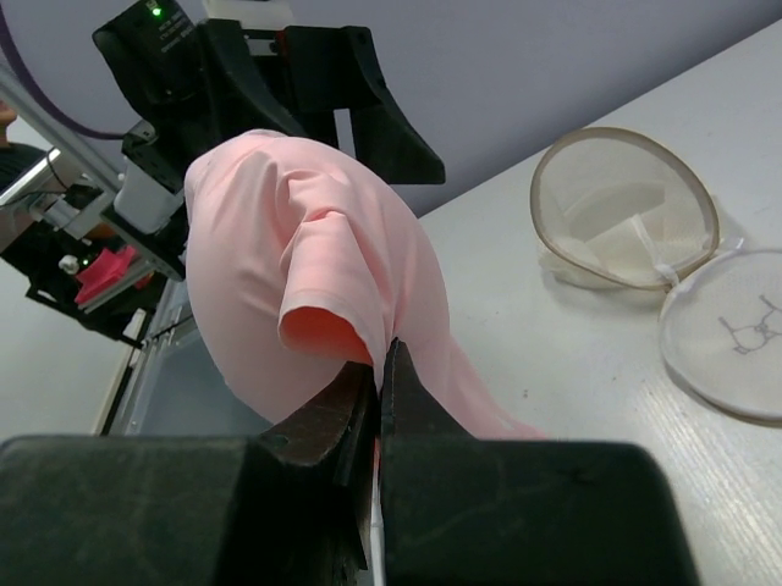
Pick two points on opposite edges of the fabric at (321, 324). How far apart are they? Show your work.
Real span ≈ 8.2 cm
Edge pixels: (226, 380), (436, 259)
Span in the image = √((436 - 226)² + (380 - 259)²) = 242 px
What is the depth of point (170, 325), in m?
0.993
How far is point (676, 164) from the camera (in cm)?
44.1
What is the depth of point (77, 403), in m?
2.193
